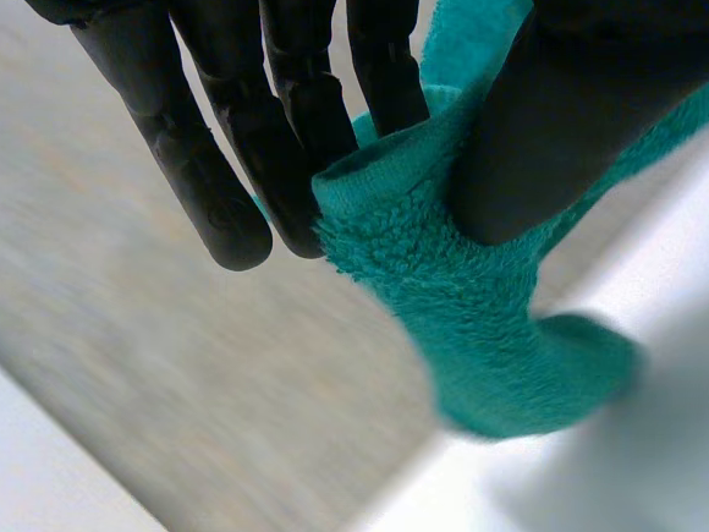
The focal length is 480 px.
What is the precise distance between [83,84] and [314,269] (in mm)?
371

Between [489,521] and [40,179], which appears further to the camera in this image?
[40,179]

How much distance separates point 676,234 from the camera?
1.753ft

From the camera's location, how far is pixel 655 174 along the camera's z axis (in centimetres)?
64.0

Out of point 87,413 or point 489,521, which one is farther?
point 87,413

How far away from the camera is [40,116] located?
602 millimetres

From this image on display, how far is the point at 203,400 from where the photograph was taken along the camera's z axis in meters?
0.608

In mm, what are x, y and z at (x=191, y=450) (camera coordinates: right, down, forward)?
(-205, 232, 607)

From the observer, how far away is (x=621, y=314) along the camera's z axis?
0.513 m

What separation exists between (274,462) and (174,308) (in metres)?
0.233

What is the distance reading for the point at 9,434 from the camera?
1.740 feet

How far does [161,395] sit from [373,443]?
274mm

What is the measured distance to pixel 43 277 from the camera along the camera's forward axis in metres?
0.600

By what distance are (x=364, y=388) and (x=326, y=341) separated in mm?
77

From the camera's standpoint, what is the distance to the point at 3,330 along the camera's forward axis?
59.7cm

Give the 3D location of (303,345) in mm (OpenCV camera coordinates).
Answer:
(-64, 101, 614)

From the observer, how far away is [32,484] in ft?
1.632

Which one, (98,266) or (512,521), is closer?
(512,521)

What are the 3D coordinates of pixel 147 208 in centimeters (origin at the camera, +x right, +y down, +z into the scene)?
(-26.0, -7.2, 60.6)

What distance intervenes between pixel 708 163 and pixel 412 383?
482mm
